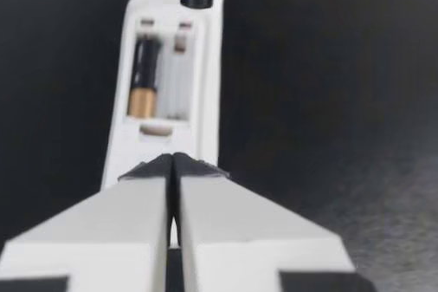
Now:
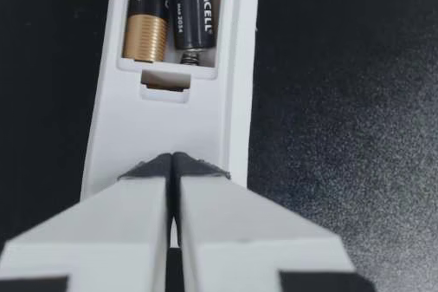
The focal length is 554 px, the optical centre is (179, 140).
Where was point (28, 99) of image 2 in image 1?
[61, 145]
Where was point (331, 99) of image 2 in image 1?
[271, 142]
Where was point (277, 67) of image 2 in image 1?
[233, 121]
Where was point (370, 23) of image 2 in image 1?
[297, 91]
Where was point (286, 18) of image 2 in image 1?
[238, 89]
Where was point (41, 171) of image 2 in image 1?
[69, 194]
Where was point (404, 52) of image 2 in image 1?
[321, 110]
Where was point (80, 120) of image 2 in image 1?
[97, 159]
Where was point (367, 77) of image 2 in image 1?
[296, 127]
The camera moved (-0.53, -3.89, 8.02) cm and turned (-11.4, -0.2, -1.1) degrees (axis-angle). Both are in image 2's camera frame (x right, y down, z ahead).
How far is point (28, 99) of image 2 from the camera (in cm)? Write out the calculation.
Same point in image 1: (61, 145)
Lens distortion: small
Without the rotation = (61, 145) rotated by (11.4, 0.2, 1.1) degrees = (62, 31)
Shift in y = 31 − 99 = -68 px
Pixels from centre = 31 − 140 = -109 px
Depth = (focal length × move down − pixels from centre × move ahead) / shift = (554 × (-3.89) − (-109) × 8.02) / (-68) = (-2155.06 − (-874.18)) / (-68) = -1280.88 / (-68) = 18.8 cm
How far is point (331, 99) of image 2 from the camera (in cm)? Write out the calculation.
Same point in image 1: (271, 142)
Lens distortion: small
Without the rotation = (271, 142) rotated by (11.4, 0.2, 1.1) degrees = (276, 32)
Shift in y = 32 − 99 = -67 px
Pixels from centre = 32 − 140 = -108 px
Depth = (focal length × move down − pixels from centre × move ahead) / shift = (554 × (-3.89) − (-108) × 8.02) / (-67) = (-2155.06 − (-866.16)) / (-67) = -1288.9 / (-67) = 19.2 cm
